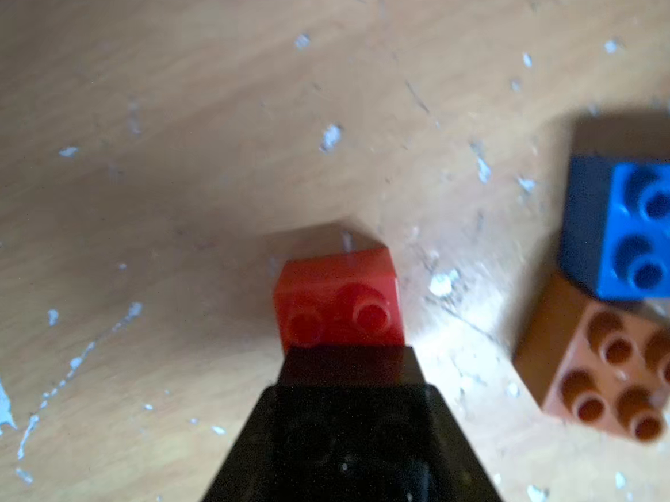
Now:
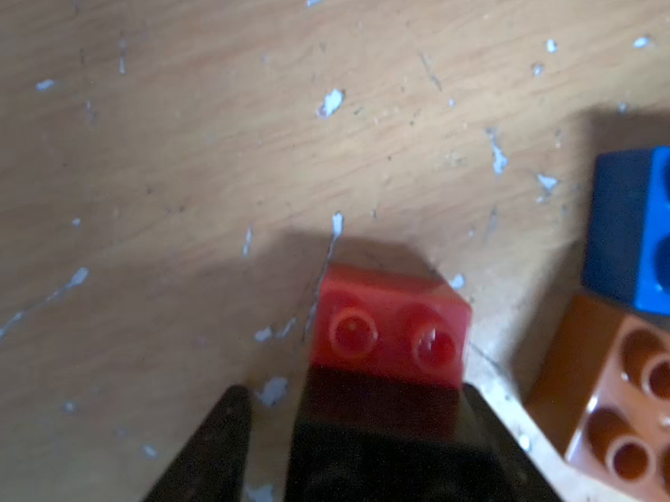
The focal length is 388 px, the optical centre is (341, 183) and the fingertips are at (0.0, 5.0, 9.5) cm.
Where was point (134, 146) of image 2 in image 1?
[160, 196]
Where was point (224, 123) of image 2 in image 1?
[236, 168]
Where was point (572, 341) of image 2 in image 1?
[549, 316]
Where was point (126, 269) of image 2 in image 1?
[173, 298]
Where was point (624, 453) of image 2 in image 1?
[585, 405]
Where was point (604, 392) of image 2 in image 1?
[572, 359]
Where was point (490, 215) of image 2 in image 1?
[479, 218]
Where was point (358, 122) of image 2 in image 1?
[356, 152]
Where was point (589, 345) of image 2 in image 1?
[562, 322]
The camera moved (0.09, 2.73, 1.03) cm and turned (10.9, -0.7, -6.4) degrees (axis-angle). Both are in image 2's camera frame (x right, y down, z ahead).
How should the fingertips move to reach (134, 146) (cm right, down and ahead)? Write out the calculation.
Same point in image 1: (160, 196)
Lens distortion: small
With the camera's turn undone = (160, 196) rotated by (-10.9, 0.7, 6.4) degrees = (158, 250)
Shift in y = 250 - 146 = 104 px
Pixels from centre = 250 - 183 = 67 px
Depth = (focal length * move down - pixels from centre * move ahead) / shift = (388 * 2.73 - 67 * 1.03) / 104 = (1059.24 - 69.01) / 104 = 990.23 / 104 = 9.5 cm
Right of the camera = (x - centre x) * depth / focal length = (134 - 341) * 9.5 / 388 = -5.1 cm
Down from the camera = (y - centre y) * depth / focal length = (146 - 183) * 9.5 / 388 = -0.9 cm
Offset = (right, down, depth) - fingertips = (-5.1, -0.9, 9.5) - (0.0, 5.0, 9.5) = (-5.1, -5.9, 0.0) cm
Would closing now pinch that exact spot? no
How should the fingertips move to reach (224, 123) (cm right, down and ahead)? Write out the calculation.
Same point in image 1: (236, 168)
Lens distortion: small
With the camera's turn undone = (236, 168) rotated by (-10.9, 0.7, 6.4) degrees = (238, 231)
Shift in y = 231 - 123 = 108 px
Pixels from centre = 231 - 183 = 48 px
Depth = (focal length * move down - pixels from centre * move ahead) / shift = (388 * 2.73 - 48 * 1.03) / 108 = (1059.24 - 49.44) / 108 = 1009.8 / 108 = 9.3 cm
Right of the camera = (x - centre x) * depth / focal length = (224 - 341) * 9.3 / 388 = -2.8 cm
Down from the camera = (y - centre y) * depth / focal length = (123 - 183) * 9.3 / 388 = -1.4 cm
Offset = (right, down, depth) - fingertips = (-2.8, -1.4, 9.3) - (0.0, 5.0, 9.5) = (-2.8, -6.4, -0.2) cm
Would closing now pinch that exact spot? no
